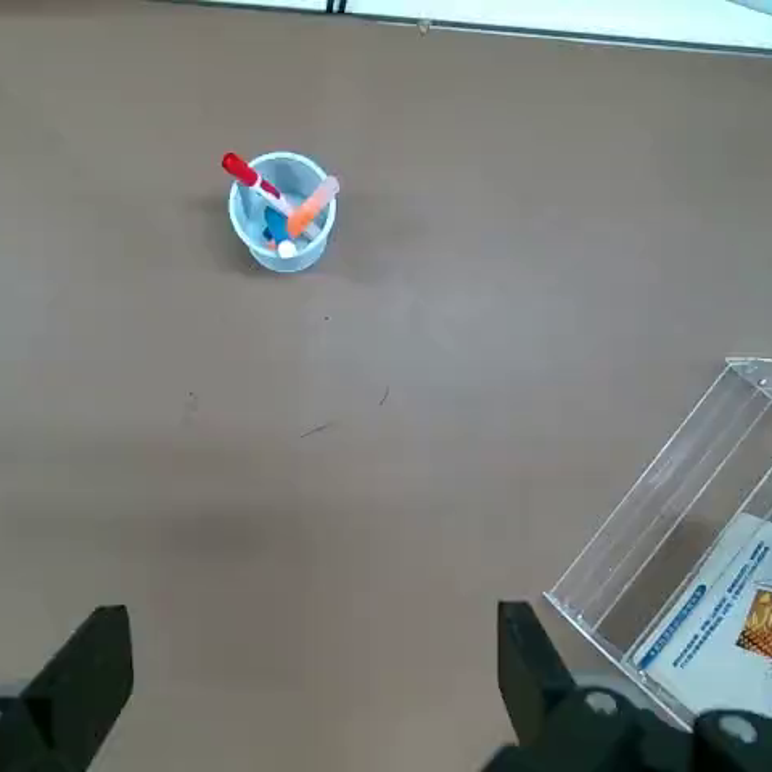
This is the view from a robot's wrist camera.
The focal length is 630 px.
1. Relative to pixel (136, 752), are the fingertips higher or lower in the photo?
The fingertips are higher in the photo.
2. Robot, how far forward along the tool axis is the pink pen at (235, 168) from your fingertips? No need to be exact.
Estimated 37cm.
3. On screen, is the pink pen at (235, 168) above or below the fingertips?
The pink pen at (235, 168) appears above the fingertips in the picture.
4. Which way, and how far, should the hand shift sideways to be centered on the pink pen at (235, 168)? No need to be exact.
I'd say 9cm to the left.
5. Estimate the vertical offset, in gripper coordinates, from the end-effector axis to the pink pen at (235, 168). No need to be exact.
Move 19cm up.
